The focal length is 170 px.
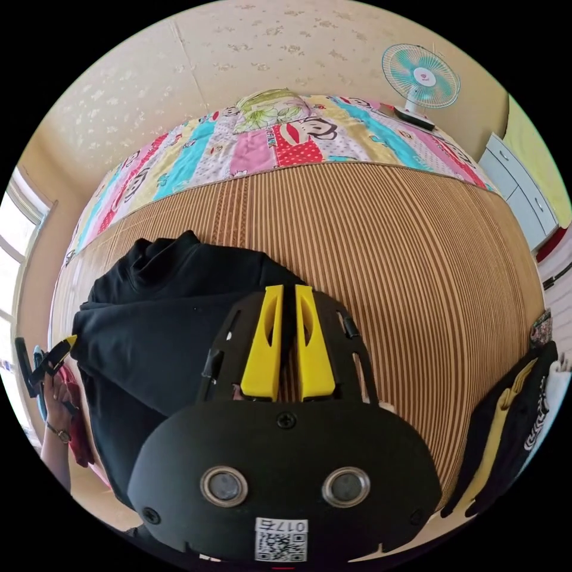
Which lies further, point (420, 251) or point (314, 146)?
point (314, 146)

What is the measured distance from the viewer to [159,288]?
0.894 ft

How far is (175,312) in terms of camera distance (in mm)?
249

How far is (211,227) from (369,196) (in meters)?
0.35

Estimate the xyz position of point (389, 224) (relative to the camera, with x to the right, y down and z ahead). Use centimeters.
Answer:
(21.4, -13.8, 28.2)

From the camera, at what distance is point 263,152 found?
427 millimetres

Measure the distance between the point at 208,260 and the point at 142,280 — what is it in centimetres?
15.7

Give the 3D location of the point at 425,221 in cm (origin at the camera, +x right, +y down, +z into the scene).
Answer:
(32.2, -16.2, 27.6)

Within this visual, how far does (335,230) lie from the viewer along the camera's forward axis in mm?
290

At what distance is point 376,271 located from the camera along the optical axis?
257mm

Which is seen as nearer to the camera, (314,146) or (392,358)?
(392,358)

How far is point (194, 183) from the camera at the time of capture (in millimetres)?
400

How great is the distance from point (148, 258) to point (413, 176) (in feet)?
2.37

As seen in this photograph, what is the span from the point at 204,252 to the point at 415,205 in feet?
1.56

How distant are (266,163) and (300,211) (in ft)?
0.76

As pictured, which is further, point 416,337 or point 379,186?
point 379,186

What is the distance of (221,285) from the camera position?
262 mm

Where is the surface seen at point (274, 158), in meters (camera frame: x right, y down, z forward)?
(-0.026, -0.393, 0.400)

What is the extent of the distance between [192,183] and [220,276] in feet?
1.25

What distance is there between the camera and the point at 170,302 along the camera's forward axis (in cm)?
25.6

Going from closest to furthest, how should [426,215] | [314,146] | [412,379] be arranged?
1. [412,379]
2. [426,215]
3. [314,146]

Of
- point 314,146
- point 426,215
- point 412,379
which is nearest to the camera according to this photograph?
point 412,379

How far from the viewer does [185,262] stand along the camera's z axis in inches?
10.98
